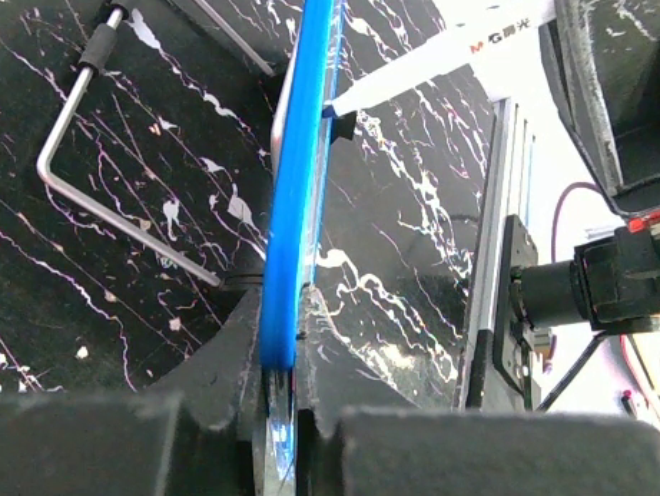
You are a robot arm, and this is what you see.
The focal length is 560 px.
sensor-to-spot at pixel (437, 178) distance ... 0.53 m
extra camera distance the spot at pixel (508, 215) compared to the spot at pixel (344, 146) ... 0.23 m
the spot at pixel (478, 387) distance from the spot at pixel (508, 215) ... 0.23 m
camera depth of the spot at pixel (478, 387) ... 0.49 m
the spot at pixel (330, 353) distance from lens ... 0.10 m
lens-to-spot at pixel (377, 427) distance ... 0.04 m
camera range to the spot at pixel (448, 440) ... 0.03 m
